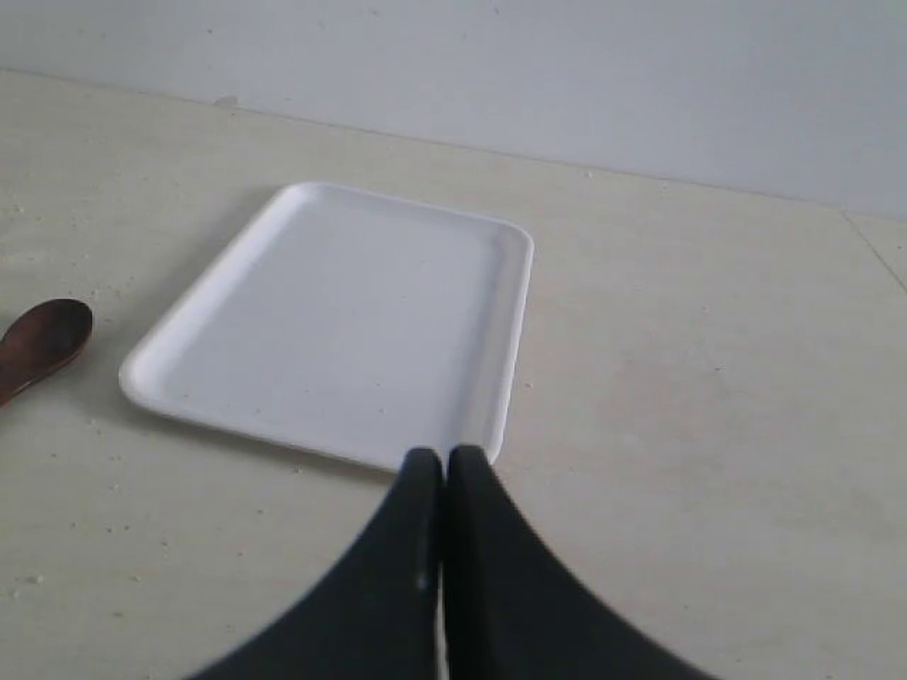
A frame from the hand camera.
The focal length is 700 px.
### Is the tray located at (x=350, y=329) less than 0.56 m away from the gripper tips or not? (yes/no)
Yes.

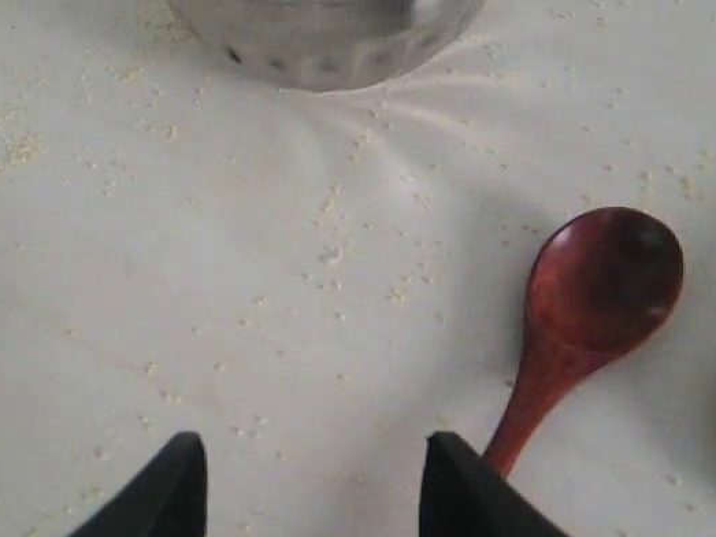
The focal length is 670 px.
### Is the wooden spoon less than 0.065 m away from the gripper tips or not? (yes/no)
No.

